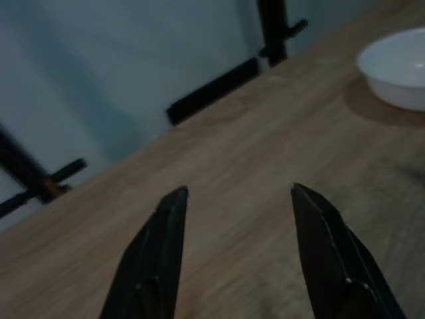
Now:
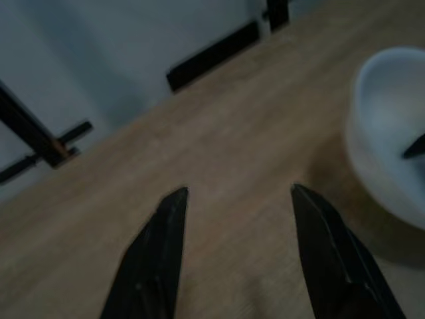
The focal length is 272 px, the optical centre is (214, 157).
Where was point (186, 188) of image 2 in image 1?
on the gripper
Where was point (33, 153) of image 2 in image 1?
[25, 190]
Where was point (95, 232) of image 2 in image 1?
[47, 297]
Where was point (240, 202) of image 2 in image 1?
[205, 267]
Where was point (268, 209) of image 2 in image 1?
[234, 278]
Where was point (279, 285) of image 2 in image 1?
out of view
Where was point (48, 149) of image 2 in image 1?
[39, 187]
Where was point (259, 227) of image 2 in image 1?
[222, 301]
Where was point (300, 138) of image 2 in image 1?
[277, 190]
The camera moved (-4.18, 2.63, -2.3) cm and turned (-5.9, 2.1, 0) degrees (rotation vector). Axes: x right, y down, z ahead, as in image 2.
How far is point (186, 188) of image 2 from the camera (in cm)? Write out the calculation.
In image 1: it moves with the camera, so can't triangulate
Depth by eye ≈ 10.4 cm
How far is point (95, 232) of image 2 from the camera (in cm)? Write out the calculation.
In image 1: (47, 297)
Lens distortion: small
Corrected for the turn = (47, 297) rotated by (5.9, -2.1, 0) degrees = (41, 266)
Shift in x = 41 − 95 = -54 px
Pixels from centre = 41 − 214 = -173 px
Depth = (focal length × move right − pixels from centre × move ahead) ÷ shift = (272 × (-4.18) − (-173) × (-2.3)) ÷ (-54) = (-1136.96 − 397.9) ÷ (-54) = -1534.86 ÷ (-54) = 28.4 cm
